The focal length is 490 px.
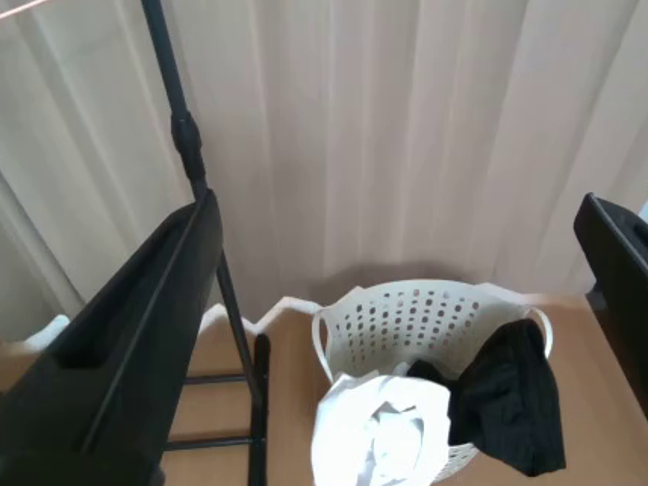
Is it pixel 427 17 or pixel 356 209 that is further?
pixel 356 209

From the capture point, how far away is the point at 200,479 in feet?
3.788

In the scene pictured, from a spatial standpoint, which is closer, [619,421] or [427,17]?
[427,17]

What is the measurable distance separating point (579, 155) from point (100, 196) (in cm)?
103.3

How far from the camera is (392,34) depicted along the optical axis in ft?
2.683

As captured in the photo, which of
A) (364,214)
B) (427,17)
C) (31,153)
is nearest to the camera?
(427,17)

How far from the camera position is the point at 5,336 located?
135.9cm

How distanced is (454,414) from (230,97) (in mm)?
713

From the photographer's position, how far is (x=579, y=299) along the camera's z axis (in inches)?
56.99

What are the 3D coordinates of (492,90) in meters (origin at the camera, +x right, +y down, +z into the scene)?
(0.318, -0.287, 0.897)

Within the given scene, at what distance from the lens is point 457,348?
1216 mm

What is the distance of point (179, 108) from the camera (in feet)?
1.973

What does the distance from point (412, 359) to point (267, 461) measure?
1.436ft

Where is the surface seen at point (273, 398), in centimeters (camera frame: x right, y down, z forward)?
(-12.3, 39.5, 127.4)

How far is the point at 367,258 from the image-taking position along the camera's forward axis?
4.217ft

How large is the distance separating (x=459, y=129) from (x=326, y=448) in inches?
25.62

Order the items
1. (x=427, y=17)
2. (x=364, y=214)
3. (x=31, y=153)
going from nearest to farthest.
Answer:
(x=427, y=17)
(x=31, y=153)
(x=364, y=214)

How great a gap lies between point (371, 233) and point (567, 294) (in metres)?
0.683

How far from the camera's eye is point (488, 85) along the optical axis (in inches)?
34.95

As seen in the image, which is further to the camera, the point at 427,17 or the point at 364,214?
the point at 364,214

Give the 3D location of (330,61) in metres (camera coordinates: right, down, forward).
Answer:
(0.015, -0.312, 0.844)

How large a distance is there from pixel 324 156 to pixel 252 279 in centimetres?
44.8

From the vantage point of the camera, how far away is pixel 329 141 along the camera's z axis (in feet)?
3.198
